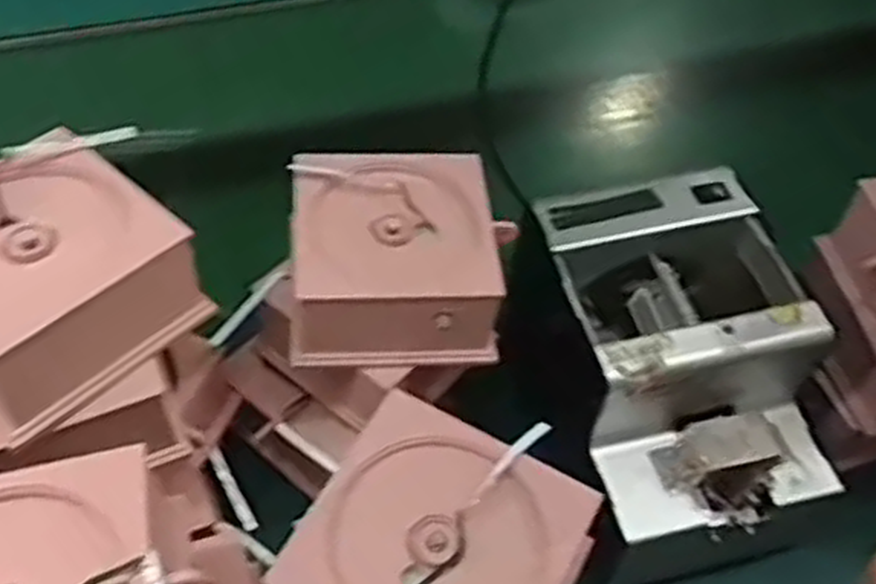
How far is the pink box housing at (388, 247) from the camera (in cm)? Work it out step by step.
Edges: (290, 235), (515, 235)
Real size ≈ 12.2 cm
Size in the image = 515 - 290 = 225 px
Focal length ≈ 940 px
Distance = focal length × real size / size in the image = 940 × 12.2 / 225 = 51.0 cm
